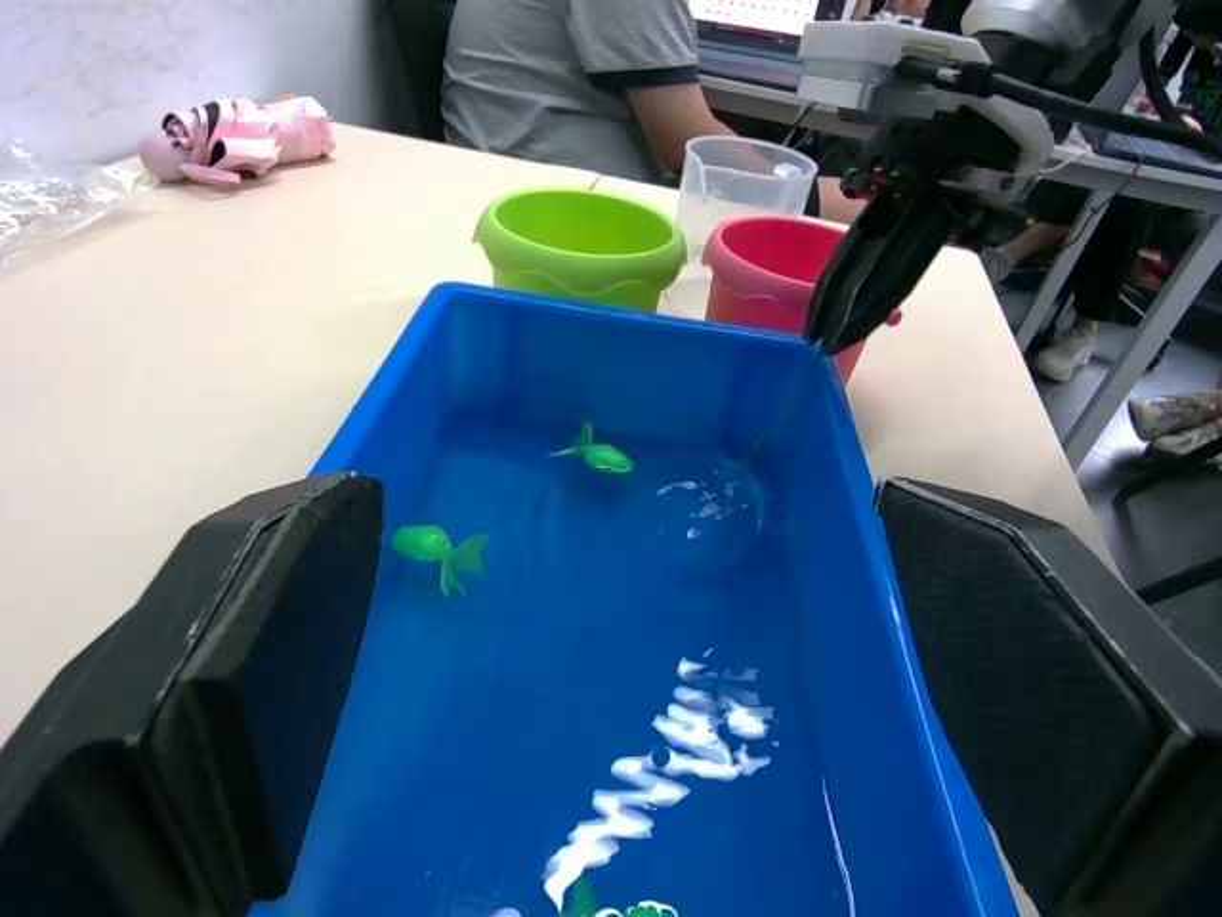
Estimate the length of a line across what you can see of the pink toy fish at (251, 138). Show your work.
Actual size ≈ 16.9 cm
Endpoints: (140, 156), (329, 127)
Apparent size = √((329 - 140)² + (156 - 127)²) = 191 px
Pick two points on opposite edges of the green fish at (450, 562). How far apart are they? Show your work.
Actual size ≈ 3.1 cm
Endpoints: (403, 555), (482, 568)
Apparent size = √((482 - 403)² + (568 - 555)²) = 80 px
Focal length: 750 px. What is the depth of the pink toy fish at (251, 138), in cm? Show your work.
Depth = focal length × actual size / apparent size = 750 × 16.9 / 191 = 66.4 cm
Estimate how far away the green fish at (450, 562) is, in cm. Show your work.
Depth = focal length × actual size / apparent size = 750 × 3.1 / 80 = 29.1 cm
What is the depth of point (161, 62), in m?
0.698
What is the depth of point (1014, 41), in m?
0.276
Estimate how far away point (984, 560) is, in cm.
7.5
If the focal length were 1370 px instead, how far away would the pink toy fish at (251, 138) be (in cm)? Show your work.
Depth = focal length × actual size / apparent size = 1370 × 16.9 / 191 = 121.2 cm
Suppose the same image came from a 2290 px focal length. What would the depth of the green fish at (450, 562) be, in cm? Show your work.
Depth = focal length × actual size / apparent size = 2290 × 3.1 / 80 = 88.7 cm
